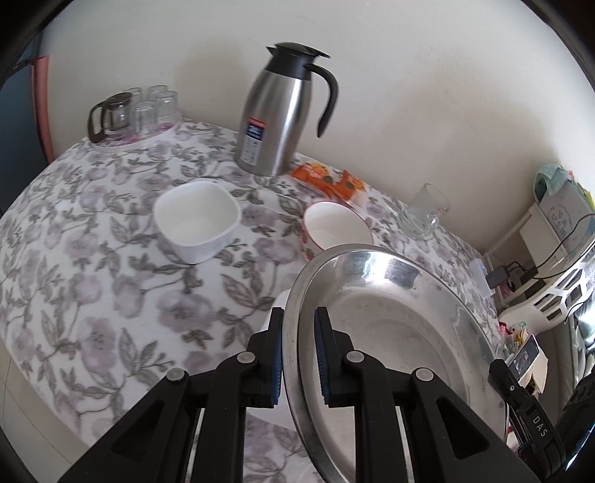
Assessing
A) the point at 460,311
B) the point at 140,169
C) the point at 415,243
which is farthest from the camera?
the point at 415,243

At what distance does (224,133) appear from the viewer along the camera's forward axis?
1.665 ft

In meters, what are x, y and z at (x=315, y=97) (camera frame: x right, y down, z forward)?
(0.044, -0.374, 0.447)

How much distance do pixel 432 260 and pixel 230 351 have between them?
451 mm

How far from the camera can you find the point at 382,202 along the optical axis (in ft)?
1.715

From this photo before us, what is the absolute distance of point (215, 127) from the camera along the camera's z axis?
20.32 inches

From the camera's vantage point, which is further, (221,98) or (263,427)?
(221,98)

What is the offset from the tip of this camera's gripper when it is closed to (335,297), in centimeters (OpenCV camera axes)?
(2.9, -0.4, 3.1)

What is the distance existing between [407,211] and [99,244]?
596mm

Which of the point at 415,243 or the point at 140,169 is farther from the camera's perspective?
the point at 415,243

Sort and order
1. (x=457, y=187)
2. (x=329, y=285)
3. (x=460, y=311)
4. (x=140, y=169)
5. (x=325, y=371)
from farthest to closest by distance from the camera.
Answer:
(x=457, y=187), (x=140, y=169), (x=460, y=311), (x=329, y=285), (x=325, y=371)

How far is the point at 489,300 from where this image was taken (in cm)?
46.3

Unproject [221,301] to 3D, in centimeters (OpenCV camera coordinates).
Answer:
(-9.4, 5.8, 27.4)

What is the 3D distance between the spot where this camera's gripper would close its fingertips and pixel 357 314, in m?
0.057

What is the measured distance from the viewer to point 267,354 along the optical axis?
3.24 inches

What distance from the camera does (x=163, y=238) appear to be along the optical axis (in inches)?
11.59

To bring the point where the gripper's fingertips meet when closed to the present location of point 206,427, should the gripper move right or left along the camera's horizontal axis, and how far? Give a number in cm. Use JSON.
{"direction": "left", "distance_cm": 2.4}

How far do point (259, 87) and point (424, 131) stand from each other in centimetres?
39.9

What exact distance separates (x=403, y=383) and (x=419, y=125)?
1.887 ft

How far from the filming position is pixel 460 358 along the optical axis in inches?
6.73

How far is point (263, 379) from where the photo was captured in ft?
0.234

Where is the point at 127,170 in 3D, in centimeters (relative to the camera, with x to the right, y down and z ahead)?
(-34.1, -17.2, 34.4)

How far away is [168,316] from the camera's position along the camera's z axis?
23.9 centimetres

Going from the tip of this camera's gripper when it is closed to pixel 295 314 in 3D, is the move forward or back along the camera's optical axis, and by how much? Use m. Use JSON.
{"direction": "back", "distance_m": 0.020}

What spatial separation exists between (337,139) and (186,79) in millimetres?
461

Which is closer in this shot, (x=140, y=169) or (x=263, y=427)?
(x=263, y=427)

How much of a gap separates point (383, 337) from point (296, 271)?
0.628 feet
